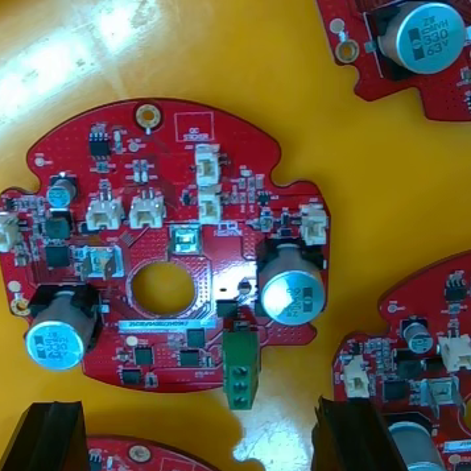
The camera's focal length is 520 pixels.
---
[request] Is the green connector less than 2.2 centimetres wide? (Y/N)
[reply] Y
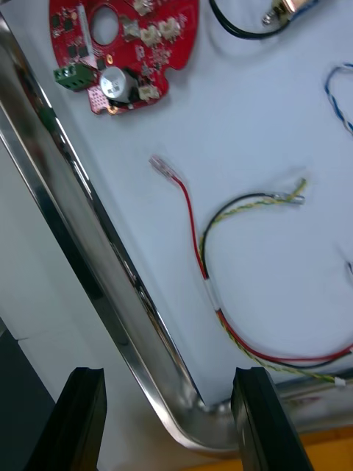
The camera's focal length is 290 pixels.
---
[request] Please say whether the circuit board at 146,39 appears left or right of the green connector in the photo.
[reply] Right
